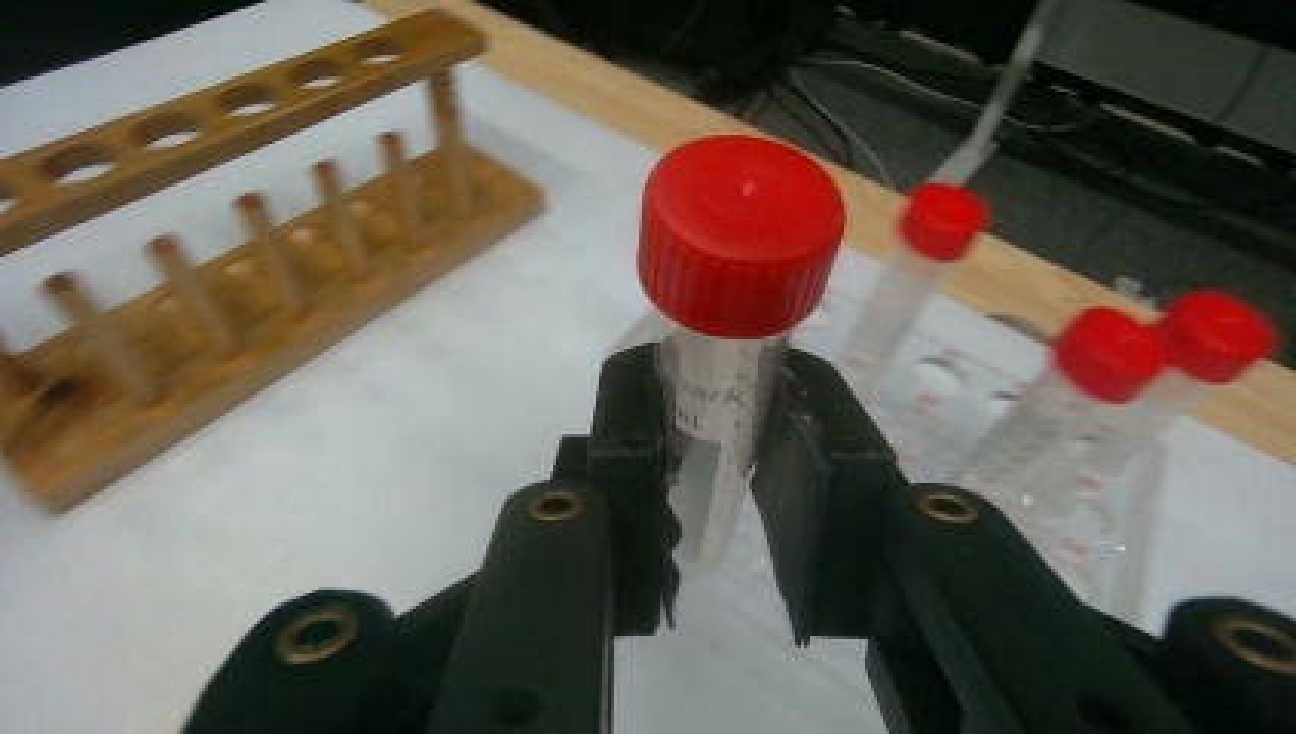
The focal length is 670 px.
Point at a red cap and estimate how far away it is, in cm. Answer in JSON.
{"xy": [744, 218], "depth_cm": 5.4}
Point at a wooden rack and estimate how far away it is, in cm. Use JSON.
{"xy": [154, 362], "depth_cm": 25.7}
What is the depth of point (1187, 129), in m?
1.640
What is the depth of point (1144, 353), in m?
0.144
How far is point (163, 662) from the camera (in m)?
0.205
